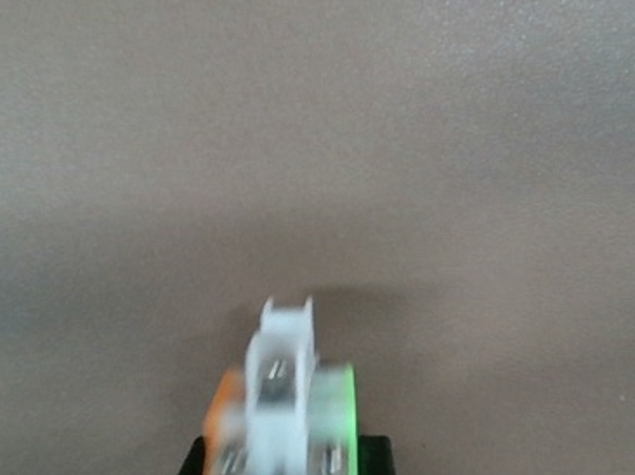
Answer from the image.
Of the tiny whitish red button located at [280, 425] and point [615, 175], the one with the larger depth is point [615, 175].
The range from the camera to point [568, 198] is 6.3 inches.
Point [321, 179] sits 6.2 inches from the camera.
In camera coordinates, point [130, 325] has a depth of 6.5 inches.
